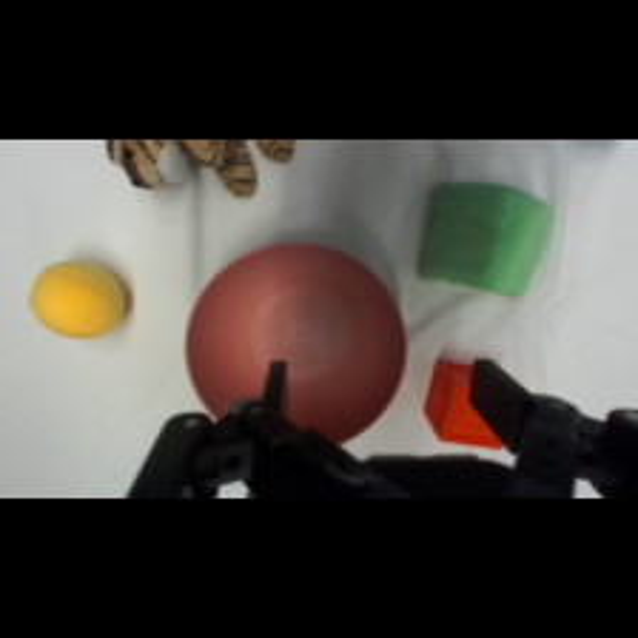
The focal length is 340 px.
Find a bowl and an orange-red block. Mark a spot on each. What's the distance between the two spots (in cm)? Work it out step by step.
Bowl: pixel (297, 340), depth ≈ 33.0 cm
Orange-red block: pixel (459, 405), depth ≈ 29.0 cm
Offset across the image ≈ 14.9 cm
Depth offset = 33.0 - 29.0 = 4.0 cm
Straight-line distance = √(offset across the image² + depth offset²) = √(14.9² + 4.0²) = 15.4 cm
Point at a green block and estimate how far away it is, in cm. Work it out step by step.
Pixel: (485, 237)
Edge pixels: (475, 286), (496, 186)
Apparent size = √((496 - 475)² + (286 - 186)²) = 102 px
Real size ≈ 7.7 cm
Depth = focal length × real size / apparent size = 340 × 7.7 / 102 = 25.7 cm
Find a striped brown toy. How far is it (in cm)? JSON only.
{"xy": [200, 158], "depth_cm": 23.8}
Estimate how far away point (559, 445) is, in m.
0.082
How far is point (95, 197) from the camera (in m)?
0.308
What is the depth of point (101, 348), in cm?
34.2
